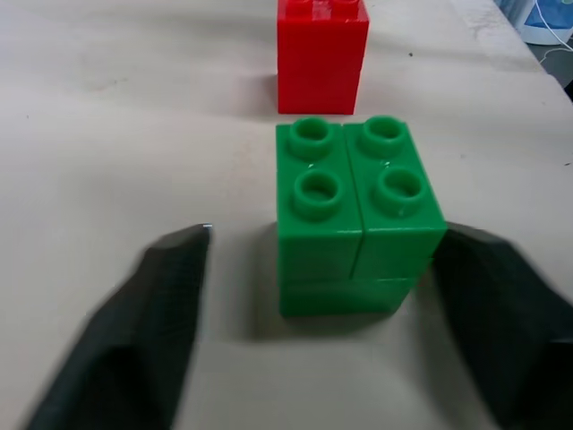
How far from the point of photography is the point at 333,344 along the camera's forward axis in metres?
0.085

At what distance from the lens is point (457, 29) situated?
189mm

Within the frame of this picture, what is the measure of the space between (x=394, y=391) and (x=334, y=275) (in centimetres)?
3.0

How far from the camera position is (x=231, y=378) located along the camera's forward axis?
80mm

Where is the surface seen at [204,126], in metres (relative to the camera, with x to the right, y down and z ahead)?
(-0.031, -0.034, 0.134)

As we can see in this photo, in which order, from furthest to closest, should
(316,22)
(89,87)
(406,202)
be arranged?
(89,87) → (316,22) → (406,202)

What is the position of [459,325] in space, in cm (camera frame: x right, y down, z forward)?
(4.0, 2.6, 8.2)

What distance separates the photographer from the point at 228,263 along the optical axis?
9.8 cm

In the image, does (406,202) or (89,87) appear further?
(89,87)

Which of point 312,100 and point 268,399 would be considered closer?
point 268,399

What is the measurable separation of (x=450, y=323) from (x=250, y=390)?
50 mm

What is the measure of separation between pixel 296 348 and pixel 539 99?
0.489 feet

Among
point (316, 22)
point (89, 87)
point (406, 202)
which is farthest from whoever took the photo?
point (89, 87)

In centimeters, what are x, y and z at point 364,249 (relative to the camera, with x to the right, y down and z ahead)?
(1.5, 0.7, 6.8)

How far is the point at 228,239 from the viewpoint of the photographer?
0.340 feet

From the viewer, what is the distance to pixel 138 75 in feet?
0.505

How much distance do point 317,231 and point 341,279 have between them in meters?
0.017

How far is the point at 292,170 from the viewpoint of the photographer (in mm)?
78

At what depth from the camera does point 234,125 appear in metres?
0.135

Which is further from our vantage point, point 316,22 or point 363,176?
point 316,22

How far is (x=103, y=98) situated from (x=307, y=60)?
0.282 ft

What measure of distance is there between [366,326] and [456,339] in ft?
0.069

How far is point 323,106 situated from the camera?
5.35 inches
